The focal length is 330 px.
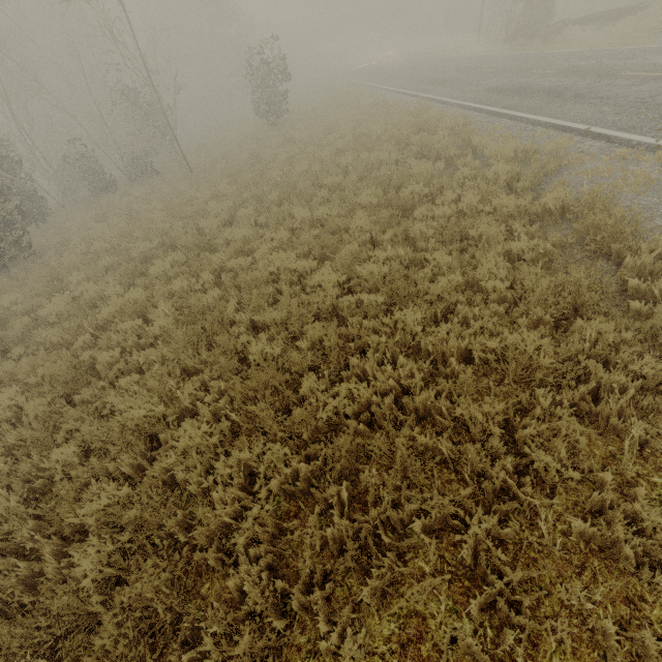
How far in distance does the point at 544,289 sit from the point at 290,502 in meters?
4.24

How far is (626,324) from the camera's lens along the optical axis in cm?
427

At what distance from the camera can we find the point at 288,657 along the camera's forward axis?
2.79 meters

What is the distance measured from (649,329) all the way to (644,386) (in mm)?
648

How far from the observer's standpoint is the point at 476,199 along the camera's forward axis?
7.03m

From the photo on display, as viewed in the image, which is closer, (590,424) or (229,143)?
(590,424)

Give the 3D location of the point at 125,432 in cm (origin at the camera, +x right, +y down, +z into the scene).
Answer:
(-281, 140, 454)

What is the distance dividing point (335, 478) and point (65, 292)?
9.36m

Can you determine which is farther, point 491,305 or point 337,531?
point 491,305

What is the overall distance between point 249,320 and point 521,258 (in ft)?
16.4

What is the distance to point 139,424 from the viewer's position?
444 centimetres

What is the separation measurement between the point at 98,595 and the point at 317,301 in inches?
183

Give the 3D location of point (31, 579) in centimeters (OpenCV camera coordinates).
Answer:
(-336, 279, 372)

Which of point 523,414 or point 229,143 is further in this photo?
point 229,143

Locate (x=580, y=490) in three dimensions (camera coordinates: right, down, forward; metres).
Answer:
(2.36, 1.51, 3.13)

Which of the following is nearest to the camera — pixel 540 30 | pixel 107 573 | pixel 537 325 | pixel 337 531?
pixel 337 531

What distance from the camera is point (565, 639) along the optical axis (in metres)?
2.43

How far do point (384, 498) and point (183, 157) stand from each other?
20548 millimetres

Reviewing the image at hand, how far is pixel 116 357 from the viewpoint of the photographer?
637cm

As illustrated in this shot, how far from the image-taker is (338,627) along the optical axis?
2.74 m

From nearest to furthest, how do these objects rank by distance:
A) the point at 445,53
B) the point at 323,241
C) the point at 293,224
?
the point at 323,241 → the point at 293,224 → the point at 445,53

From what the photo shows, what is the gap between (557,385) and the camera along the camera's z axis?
397 cm

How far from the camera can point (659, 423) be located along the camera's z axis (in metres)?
3.28
